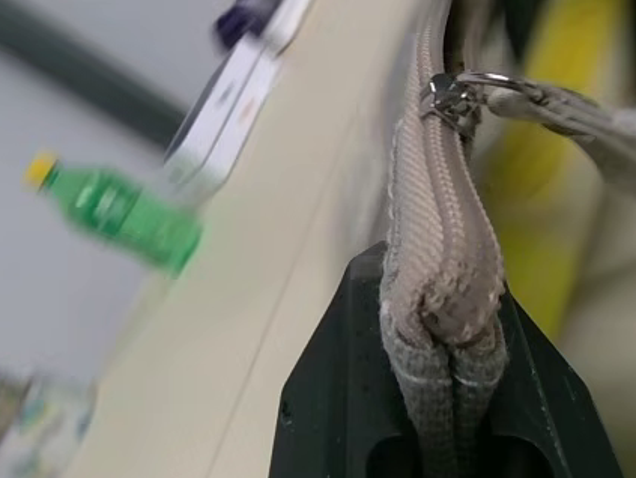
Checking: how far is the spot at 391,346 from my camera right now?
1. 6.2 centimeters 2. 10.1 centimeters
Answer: 1.
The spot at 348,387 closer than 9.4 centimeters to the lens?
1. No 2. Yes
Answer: 2.
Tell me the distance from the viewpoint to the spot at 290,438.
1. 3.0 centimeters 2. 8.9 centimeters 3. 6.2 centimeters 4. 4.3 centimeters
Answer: 3.
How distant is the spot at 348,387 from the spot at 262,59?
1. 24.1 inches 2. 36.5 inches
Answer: 1.
